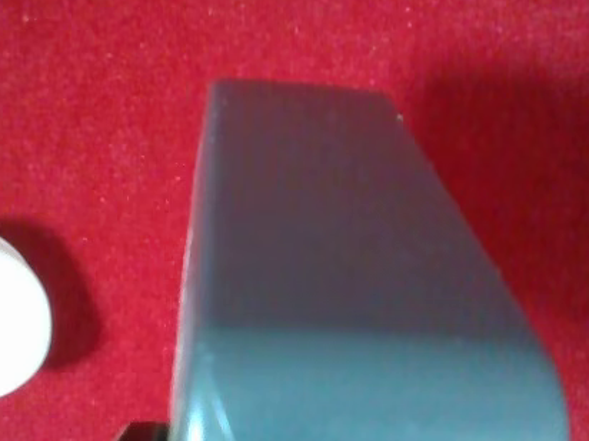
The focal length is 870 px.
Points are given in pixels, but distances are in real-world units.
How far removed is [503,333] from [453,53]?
0.500ft

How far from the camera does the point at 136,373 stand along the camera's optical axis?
25.7 cm

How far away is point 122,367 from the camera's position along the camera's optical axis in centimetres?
25.7

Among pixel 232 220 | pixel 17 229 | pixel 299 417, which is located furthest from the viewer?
pixel 17 229

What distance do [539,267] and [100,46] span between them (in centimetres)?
13.2

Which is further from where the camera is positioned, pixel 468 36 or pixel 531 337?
pixel 468 36

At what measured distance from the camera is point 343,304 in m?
0.085

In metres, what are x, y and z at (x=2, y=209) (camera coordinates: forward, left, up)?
(0.242, 0.081, 0.003)

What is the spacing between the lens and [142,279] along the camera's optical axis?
24.8cm

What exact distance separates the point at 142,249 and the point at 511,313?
17.0 cm

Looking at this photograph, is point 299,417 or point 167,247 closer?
point 299,417

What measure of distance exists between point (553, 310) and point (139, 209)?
11.9cm

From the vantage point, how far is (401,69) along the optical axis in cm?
22.7

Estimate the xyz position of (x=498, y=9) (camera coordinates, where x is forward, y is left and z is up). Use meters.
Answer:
(0.221, -0.051, 0.052)

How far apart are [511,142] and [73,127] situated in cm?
11.6

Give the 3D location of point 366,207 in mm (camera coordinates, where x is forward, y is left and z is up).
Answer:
(108, -9, 2)

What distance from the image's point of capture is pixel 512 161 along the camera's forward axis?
0.233 metres

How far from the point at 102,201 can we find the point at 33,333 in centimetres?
4.0

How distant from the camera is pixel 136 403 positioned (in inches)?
10.25

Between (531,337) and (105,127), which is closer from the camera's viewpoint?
(531,337)

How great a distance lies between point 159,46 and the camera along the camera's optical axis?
0.227 meters

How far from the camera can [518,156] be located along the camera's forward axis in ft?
0.763

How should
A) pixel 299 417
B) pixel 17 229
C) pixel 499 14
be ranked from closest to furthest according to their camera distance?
1. pixel 299 417
2. pixel 499 14
3. pixel 17 229
